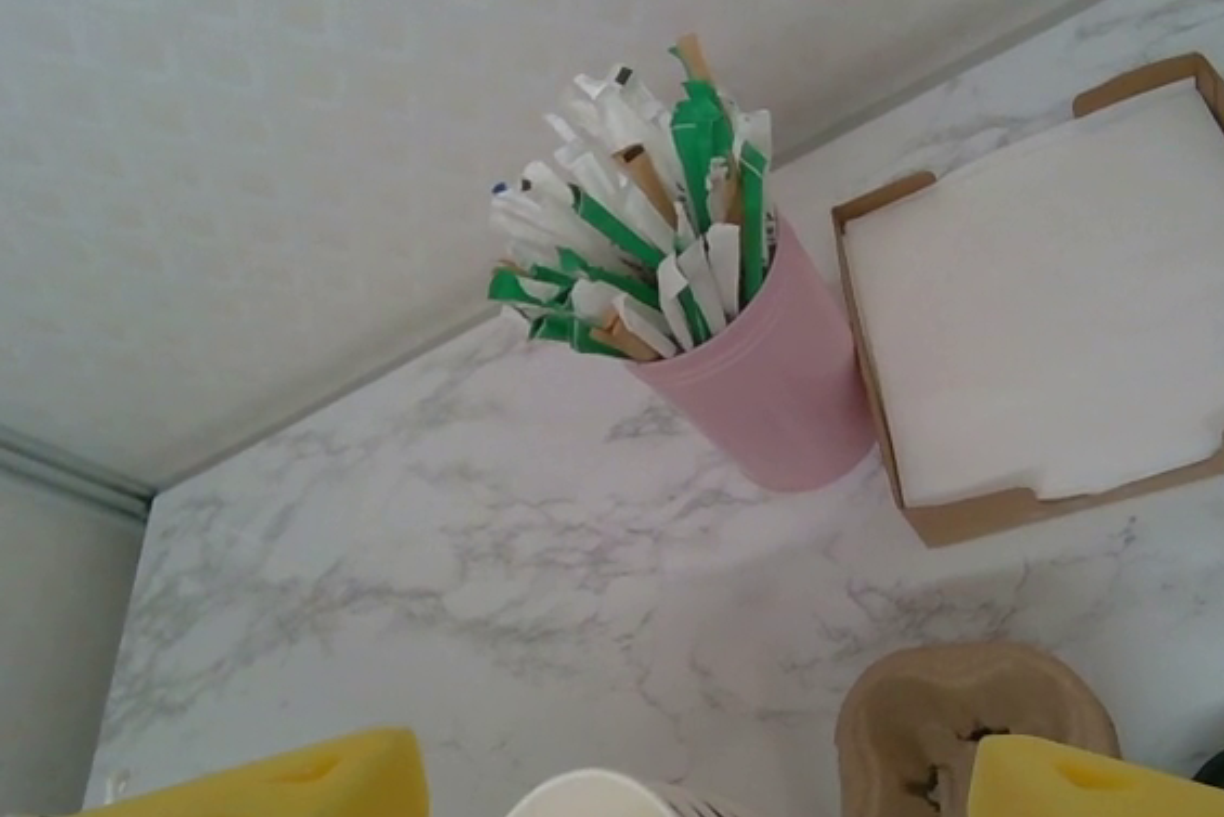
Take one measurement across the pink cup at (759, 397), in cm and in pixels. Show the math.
Physical size ≈ 9.7 cm
Endpoints: (713, 443), (843, 316)
Size in pixels = √((843 − 713)² + (443 − 316)²) = 182 px
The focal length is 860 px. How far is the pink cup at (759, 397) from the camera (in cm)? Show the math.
Distance from the camera = focal length × physical size / size in pixels = 860 × 9.7 / 182 = 45.8 cm
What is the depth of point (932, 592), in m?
0.445
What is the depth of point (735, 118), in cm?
35.5
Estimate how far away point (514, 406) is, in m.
0.667
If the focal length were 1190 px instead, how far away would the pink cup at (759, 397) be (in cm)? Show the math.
Distance from the camera = focal length × physical size / size in pixels = 1190 × 9.7 / 182 = 63.4 cm
